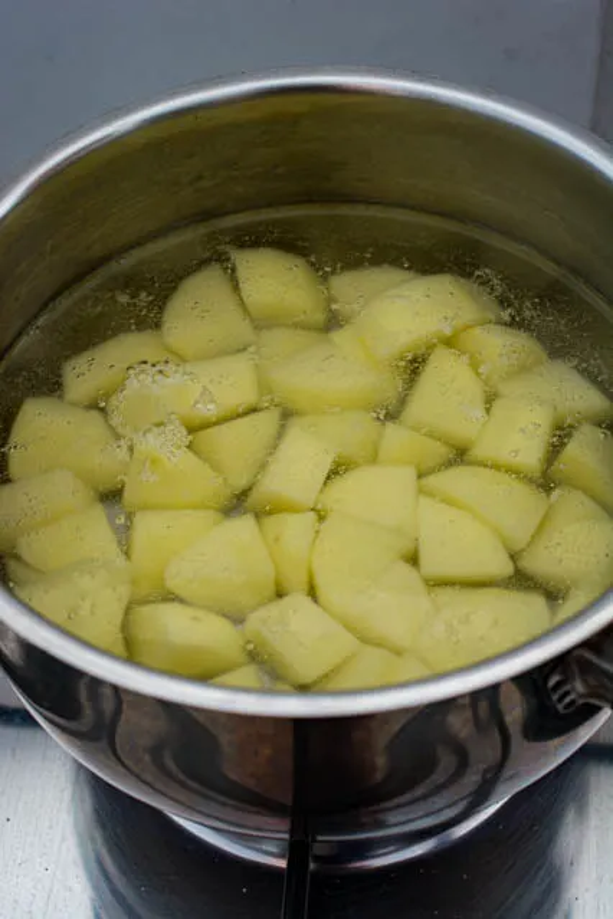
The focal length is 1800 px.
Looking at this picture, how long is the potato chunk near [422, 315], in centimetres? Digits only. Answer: 4.8
